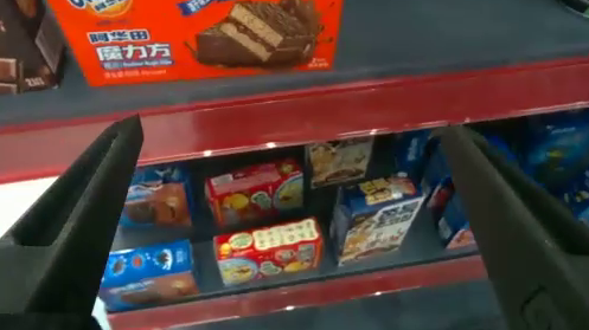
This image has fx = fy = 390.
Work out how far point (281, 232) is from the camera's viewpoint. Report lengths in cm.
50.9 centimeters
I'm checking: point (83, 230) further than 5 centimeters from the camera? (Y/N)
Y
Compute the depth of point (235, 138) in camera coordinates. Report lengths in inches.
9.7 inches
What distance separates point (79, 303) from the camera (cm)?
8.3 centimeters
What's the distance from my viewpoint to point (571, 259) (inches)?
3.3 inches
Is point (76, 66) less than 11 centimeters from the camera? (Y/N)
N
